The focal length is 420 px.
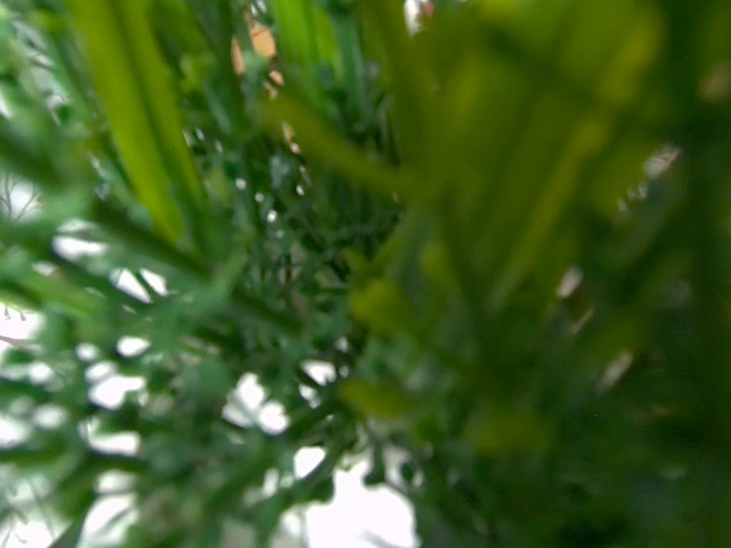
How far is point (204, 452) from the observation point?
7.3 cm

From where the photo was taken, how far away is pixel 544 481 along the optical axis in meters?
0.06

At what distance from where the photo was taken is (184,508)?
80 millimetres

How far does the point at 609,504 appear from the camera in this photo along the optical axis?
51mm

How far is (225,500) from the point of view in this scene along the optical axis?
71 millimetres

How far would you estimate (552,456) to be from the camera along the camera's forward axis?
5.4 cm

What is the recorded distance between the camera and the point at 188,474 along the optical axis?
7.4cm

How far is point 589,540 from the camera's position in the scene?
74 mm
